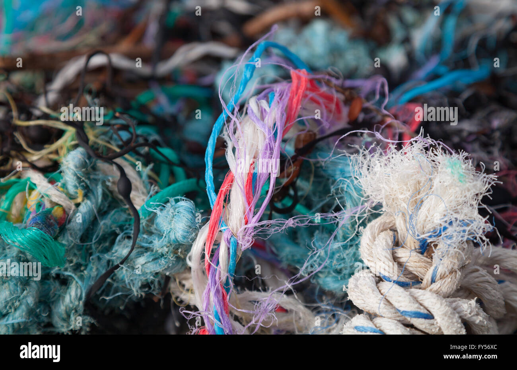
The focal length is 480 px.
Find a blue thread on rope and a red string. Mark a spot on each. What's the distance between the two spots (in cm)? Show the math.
Blue thread on rope: pixel (401, 282), depth ≈ 22.5 cm
Red string: pixel (216, 217), depth ≈ 23.1 cm
Difference across the image ≈ 9.3 cm
Depth difference = 23.1 − 22.5 = 0.6 cm
Total distance = √(difference across the image² + depth difference²) = √(9.3² + 0.6²) = 9.3 cm
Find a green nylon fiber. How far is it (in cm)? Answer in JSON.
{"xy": [170, 194], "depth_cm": 26.4}
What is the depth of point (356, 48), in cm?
34.9
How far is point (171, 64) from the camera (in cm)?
34.9
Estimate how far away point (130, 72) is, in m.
0.351
